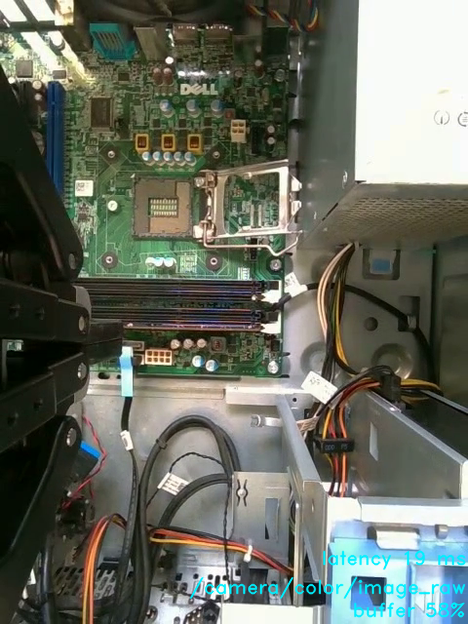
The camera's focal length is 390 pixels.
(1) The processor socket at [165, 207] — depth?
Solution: 10.7 inches
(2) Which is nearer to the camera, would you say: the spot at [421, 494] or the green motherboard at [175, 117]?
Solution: the spot at [421, 494]
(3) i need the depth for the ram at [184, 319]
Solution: 10.5 inches
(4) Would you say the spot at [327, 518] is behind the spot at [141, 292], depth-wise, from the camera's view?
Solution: no
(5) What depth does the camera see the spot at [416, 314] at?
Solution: 10.9 inches
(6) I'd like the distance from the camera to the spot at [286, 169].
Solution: 9.6 inches
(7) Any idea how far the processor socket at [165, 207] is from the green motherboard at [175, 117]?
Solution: 2.5 inches
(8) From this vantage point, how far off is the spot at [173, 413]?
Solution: 11.4 inches
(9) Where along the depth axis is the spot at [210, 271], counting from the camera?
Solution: 10.7 inches
